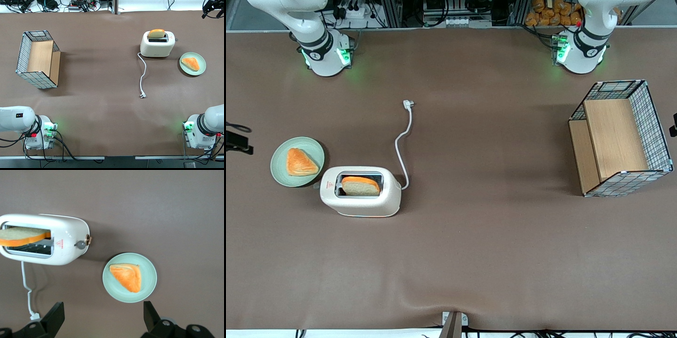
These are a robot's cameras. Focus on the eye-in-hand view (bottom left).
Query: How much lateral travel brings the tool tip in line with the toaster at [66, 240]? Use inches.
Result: It comes to 4.3 inches left.
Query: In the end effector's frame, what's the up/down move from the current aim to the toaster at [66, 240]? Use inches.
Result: Looks like 2.5 inches up.
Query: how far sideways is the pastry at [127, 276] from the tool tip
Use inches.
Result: From here, 2.2 inches right.
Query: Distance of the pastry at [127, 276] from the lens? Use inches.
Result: The camera is 18.4 inches from the pastry at [127, 276].
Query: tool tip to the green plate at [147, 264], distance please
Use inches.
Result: The fingertips are 14.2 inches from the green plate at [147, 264].
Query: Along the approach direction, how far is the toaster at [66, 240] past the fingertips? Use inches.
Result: Still 7.7 inches.
